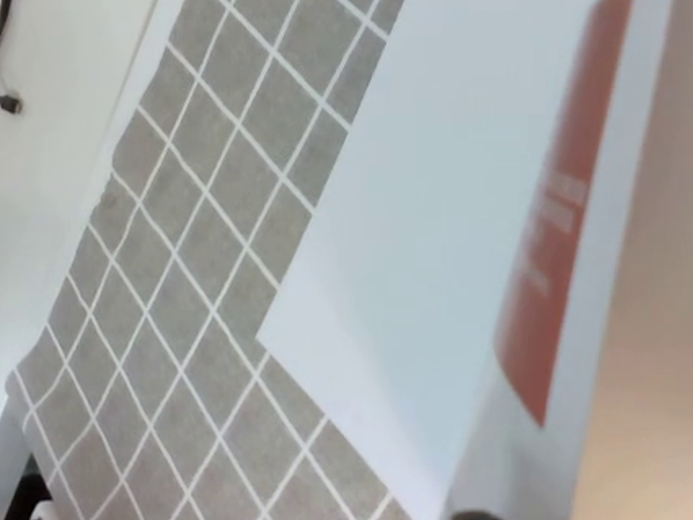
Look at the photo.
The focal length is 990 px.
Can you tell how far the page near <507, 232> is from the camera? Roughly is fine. 34 centimeters
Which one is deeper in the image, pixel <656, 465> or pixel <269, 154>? pixel <269, 154>
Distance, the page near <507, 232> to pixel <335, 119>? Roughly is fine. 10 centimeters
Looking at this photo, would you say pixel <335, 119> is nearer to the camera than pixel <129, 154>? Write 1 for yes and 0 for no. 1
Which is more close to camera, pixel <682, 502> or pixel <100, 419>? pixel <682, 502>
